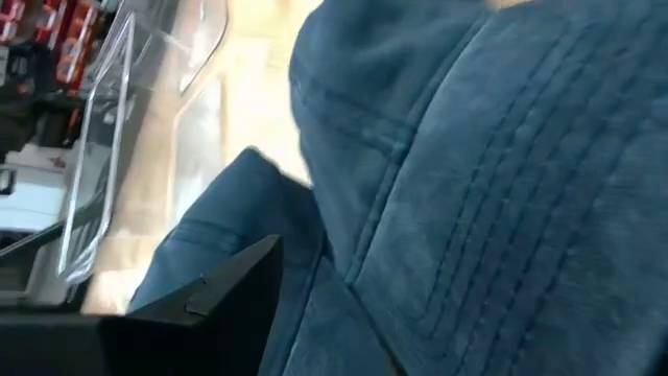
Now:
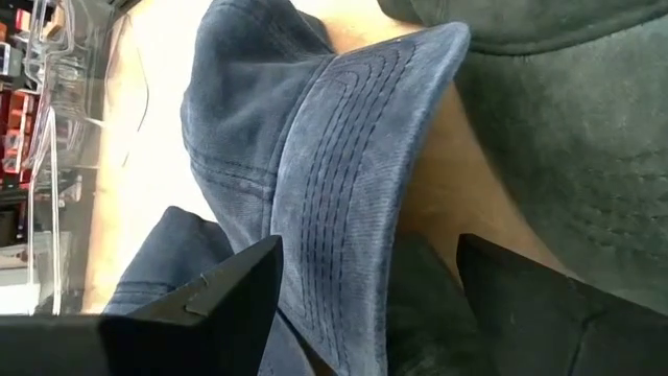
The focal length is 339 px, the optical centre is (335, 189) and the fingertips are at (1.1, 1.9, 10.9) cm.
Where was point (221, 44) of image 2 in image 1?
out of view
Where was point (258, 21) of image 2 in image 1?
out of view
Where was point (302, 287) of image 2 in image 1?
[433, 283]
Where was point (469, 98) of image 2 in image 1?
out of view
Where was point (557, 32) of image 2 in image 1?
out of view
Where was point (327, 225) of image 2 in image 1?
[531, 206]
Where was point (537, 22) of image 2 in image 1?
out of view
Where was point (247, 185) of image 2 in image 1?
[373, 136]
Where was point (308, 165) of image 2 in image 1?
[490, 120]
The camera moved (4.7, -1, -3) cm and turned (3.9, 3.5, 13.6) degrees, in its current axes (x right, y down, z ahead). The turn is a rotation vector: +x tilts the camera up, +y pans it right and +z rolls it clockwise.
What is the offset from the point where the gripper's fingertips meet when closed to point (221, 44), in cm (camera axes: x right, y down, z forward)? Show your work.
In image 1: out of view, so can't triangulate
Estimated depth ≈ 17.7 cm
Right of the camera = (x - centre x) · depth / focal length = (221 - 335) · 17.7 / 339 = -6.0 cm
Down from the camera = (y - centre y) · depth / focal length = (44 - 189) · 17.7 / 339 = -7.6 cm
Offset = (right, down, depth) - fingertips = (-6.0, -7.6, 17.7) - (1.1, 1.9, 10.9) = (-7.1, -9.5, 6.8) cm
Would the fingertips close on that exact spot? no
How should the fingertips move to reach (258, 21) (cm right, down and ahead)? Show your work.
In image 1: out of view, so can't triangulate
Estimated depth ≈ 17.9 cm
Right of the camera = (x - centre x) · depth / focal length = (258 - 335) · 17.9 / 339 = -4.1 cm
Down from the camera = (y - centre y) · depth / focal length = (21 - 189) · 17.9 / 339 = -8.9 cm
Offset = (right, down, depth) - fingertips = (-4.1, -8.9, 17.9) - (1.1, 1.9, 10.9) = (-5.2, -10.8, 7.0) cm
Would the fingertips close on that exact spot? no
